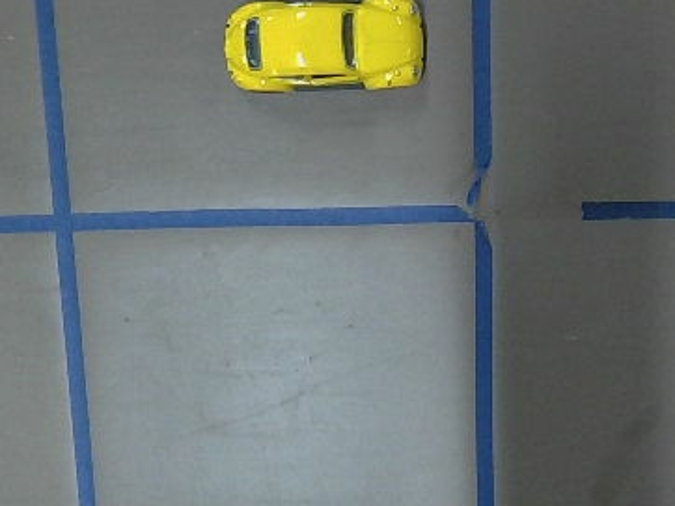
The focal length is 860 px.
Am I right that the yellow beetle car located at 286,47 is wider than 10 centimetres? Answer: no
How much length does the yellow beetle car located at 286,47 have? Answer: about 10.5 centimetres
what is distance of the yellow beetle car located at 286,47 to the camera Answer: about 44.3 centimetres
